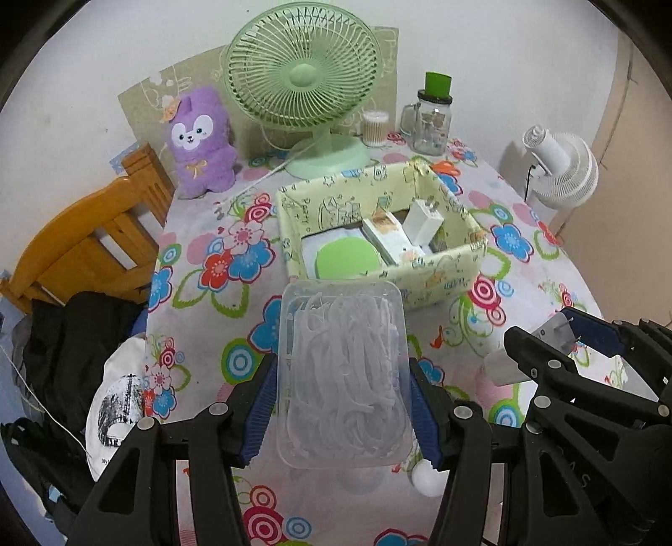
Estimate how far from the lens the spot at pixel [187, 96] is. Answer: Around 32 cm.
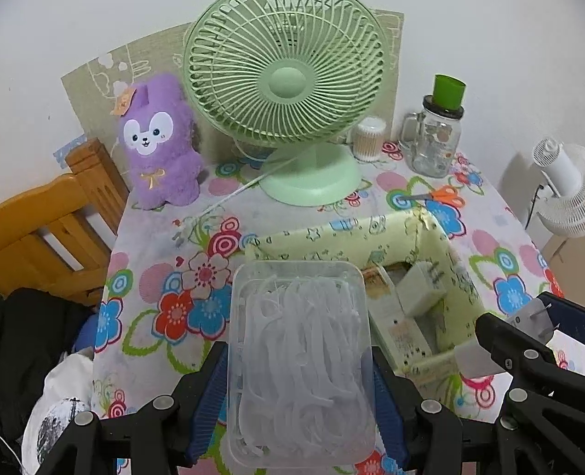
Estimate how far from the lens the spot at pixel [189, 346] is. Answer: Around 29 cm.
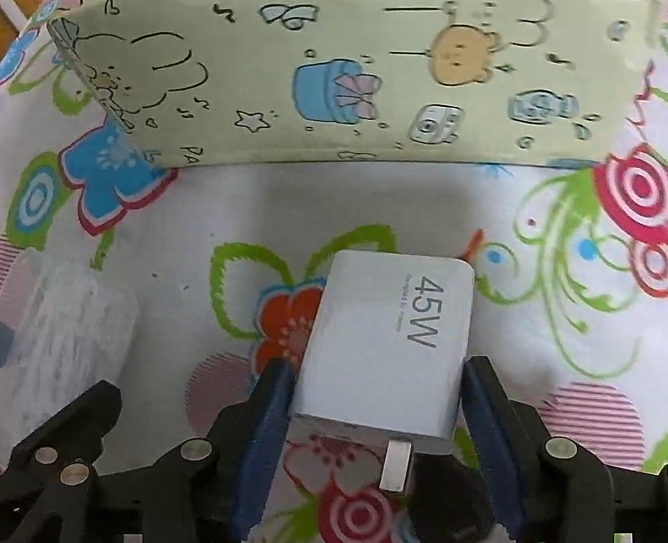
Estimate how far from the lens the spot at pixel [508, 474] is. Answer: Around 7 cm.
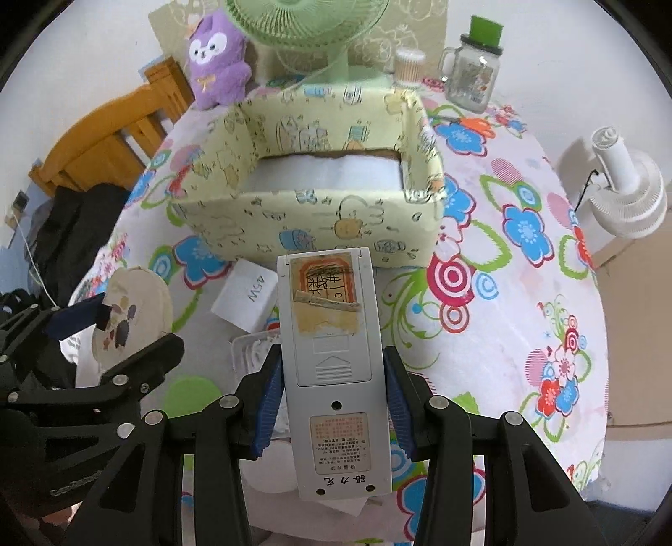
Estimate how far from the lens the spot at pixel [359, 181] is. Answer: Around 26 cm.
